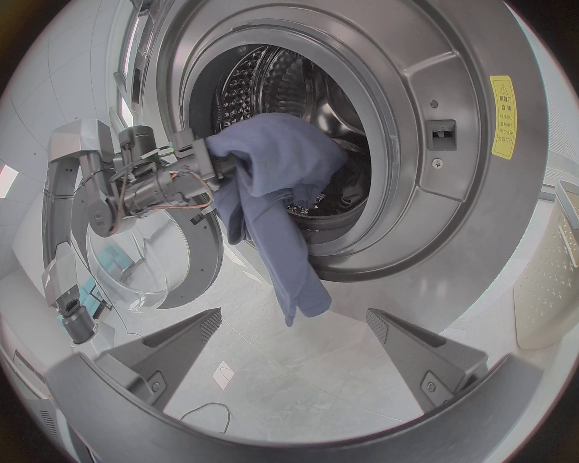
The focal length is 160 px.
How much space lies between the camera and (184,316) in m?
0.707

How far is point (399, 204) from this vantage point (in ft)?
0.396

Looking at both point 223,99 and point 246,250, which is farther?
point 246,250

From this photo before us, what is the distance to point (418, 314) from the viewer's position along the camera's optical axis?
212 mm

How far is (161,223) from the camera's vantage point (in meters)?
0.279

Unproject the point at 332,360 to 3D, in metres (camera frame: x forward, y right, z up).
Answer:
(0.345, 0.115, -0.359)

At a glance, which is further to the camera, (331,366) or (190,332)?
(331,366)

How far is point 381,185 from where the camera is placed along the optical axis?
119 mm

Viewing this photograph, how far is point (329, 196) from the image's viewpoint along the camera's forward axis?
0.301 m

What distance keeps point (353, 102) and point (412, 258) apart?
0.547 feet

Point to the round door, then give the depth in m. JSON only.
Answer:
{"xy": [181, 259], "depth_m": 0.327}

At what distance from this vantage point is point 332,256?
9.29 inches

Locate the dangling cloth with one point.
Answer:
(271,175)

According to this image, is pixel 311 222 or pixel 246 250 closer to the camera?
pixel 311 222

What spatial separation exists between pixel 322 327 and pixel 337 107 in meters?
0.602

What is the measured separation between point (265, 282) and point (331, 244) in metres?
0.530

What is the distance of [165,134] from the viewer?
235 millimetres

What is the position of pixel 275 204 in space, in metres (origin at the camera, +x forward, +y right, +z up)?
(0.202, -0.020, 0.034)

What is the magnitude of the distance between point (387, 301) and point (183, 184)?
14.40 inches
